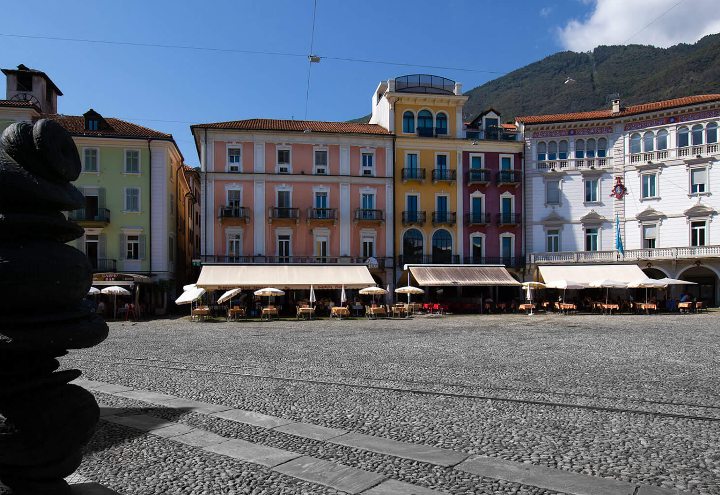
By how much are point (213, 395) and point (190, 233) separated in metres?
40.6

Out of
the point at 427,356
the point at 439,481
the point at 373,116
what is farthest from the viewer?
the point at 373,116

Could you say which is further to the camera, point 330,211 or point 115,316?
point 330,211

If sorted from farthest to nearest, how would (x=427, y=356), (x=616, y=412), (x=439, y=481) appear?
1. (x=427, y=356)
2. (x=616, y=412)
3. (x=439, y=481)

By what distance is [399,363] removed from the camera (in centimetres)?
1122

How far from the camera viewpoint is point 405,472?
457cm

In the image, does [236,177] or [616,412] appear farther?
[236,177]

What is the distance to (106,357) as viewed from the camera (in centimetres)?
1197

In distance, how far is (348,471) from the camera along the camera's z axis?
457 cm

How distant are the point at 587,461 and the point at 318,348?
9.74 m

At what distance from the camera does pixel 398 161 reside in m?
36.6

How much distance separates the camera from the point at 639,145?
119ft

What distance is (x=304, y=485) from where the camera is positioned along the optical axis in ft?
14.0

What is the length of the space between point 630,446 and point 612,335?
13.5m

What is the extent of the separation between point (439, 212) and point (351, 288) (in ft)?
31.1

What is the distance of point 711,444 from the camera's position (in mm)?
5390

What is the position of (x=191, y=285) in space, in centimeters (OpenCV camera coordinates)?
(-919, 206, 2785)

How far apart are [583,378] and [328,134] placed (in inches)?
1124

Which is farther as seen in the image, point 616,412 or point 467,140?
point 467,140

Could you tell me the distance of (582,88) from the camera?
51.1 metres

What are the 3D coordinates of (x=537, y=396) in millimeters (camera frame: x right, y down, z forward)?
(2608, 2195, 7722)

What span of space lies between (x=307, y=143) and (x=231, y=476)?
32.2 meters

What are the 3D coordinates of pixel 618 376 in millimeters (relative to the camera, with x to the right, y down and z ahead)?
(4647, 2320, 9482)
